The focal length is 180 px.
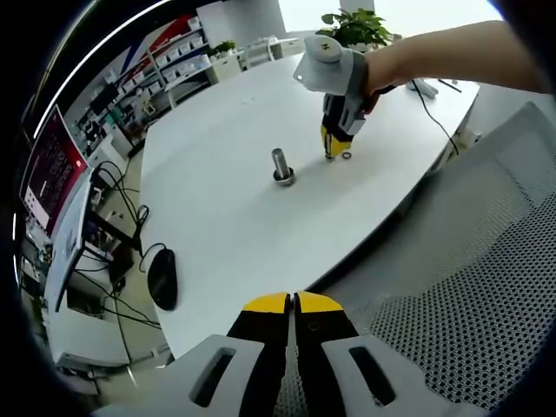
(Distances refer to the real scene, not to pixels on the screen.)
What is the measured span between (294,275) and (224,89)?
36.81 inches

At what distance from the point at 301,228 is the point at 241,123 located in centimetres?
38.0

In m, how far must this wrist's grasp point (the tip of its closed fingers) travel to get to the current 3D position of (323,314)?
0.047

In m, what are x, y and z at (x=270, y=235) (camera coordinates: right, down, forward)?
(-0.025, 0.036, 0.270)

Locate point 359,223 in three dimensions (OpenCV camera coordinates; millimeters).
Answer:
(103, 17, 250)

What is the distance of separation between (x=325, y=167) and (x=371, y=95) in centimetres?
15.4

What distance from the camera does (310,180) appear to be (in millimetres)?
310

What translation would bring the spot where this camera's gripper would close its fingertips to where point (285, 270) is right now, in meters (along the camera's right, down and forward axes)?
(-0.001, 0.029, 0.113)

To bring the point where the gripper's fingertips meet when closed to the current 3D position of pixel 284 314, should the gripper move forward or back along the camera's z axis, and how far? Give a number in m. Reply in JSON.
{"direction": "back", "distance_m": 0.039}

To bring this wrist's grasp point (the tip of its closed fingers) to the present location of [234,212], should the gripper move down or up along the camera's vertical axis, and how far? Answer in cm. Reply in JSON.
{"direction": "up", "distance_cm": 4.9}

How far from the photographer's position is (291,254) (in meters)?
0.248

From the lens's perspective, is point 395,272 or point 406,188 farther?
point 406,188

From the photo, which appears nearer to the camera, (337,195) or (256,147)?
(337,195)

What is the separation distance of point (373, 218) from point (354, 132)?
0.427 ft

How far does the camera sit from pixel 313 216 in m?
0.272

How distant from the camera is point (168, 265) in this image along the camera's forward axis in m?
0.256

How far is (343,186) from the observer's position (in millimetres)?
290

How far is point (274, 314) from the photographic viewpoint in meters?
0.085

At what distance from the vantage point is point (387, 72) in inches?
6.16

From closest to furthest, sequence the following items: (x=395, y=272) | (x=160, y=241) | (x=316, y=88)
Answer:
1. (x=316, y=88)
2. (x=395, y=272)
3. (x=160, y=241)

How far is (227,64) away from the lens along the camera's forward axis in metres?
2.082

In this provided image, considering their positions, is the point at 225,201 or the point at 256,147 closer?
the point at 225,201

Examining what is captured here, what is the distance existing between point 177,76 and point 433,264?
19.278ft

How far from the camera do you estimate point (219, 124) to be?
1.675ft

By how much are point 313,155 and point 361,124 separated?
12.8cm

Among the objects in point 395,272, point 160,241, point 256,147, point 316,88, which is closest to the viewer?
point 316,88

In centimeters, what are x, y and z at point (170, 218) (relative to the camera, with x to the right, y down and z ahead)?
(-25.1, 1.5, 33.7)
